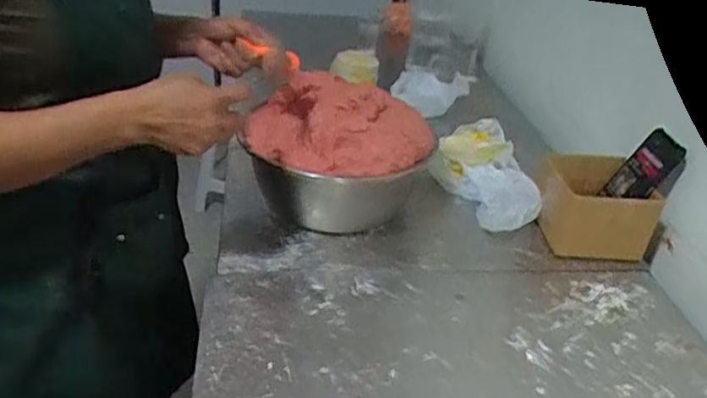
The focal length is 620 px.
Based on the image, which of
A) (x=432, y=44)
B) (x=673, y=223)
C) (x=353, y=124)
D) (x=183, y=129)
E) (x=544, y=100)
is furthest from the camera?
(x=432, y=44)

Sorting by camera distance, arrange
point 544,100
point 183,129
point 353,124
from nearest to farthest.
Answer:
point 183,129 → point 353,124 → point 544,100

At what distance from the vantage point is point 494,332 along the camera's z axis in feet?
2.38

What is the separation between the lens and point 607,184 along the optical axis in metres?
0.90

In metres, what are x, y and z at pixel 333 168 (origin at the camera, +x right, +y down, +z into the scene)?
(-0.025, -0.037, 0.772)

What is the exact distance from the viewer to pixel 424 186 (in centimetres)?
92.9

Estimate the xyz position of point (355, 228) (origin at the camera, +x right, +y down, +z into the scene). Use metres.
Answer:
(0.003, 0.040, 0.862)

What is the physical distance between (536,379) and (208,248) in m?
0.61

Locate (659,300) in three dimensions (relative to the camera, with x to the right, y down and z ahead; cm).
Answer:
(39.1, 12.9, 79.5)

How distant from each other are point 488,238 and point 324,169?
0.27m

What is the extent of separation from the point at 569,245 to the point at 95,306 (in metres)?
0.62

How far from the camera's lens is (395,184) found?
81.6cm

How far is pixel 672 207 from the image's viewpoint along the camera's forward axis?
2.790 ft

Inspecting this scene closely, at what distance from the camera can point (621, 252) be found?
853 mm

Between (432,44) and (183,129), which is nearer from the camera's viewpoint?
(183,129)

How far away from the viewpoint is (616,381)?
68.1cm

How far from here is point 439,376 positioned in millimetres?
667

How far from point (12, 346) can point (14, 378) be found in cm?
4.4

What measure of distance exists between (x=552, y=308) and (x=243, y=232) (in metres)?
0.41

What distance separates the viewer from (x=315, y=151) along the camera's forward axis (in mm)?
770

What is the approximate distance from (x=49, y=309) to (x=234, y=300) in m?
0.20

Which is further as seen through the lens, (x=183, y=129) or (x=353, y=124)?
(x=353, y=124)

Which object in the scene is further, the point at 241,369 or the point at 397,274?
the point at 397,274
